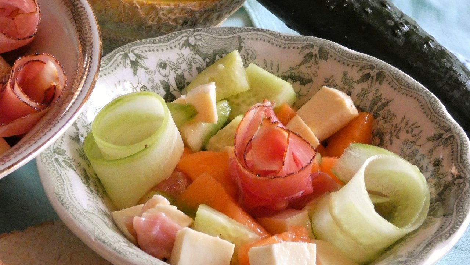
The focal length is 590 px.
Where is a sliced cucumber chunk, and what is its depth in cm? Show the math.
Location: (261, 91)
Endpoints: (227, 100), (290, 83)
Span in pixels = √((290 - 227)² + (100 - 83)²) = 65 px
Actual span ≈ 3.3 cm
Depth = focal length × actual span / span in pixels = 590 × 3.3 / 65 = 30.0 cm
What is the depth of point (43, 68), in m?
0.228
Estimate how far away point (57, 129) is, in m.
0.210
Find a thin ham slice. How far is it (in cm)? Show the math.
Location: (270, 161)
Endpoints: (255, 105), (282, 208)
Span in pixels = √((282 - 255)² + (208 - 105)²) = 106 px
Actual span ≈ 4.4 cm
Depth = focal length × actual span / span in pixels = 590 × 4.4 / 106 = 24.5 cm
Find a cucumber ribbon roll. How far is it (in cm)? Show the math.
Location: (372, 207)
Endpoints: (325, 240), (420, 173)
Span in pixels = √((420 - 325)² + (240 - 173)²) = 116 px
Actual span ≈ 4.8 cm
Depth = focal length × actual span / span in pixels = 590 × 4.8 / 116 = 24.4 cm
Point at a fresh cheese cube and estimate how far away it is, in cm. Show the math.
Location: (327, 112)
Endpoints: (305, 122), (352, 101)
Span in pixels = √((352 - 305)² + (122 - 101)²) = 51 px
Actual span ≈ 2.5 cm
Depth = focal length × actual span / span in pixels = 590 × 2.5 / 51 = 28.9 cm
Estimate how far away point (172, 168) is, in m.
0.261
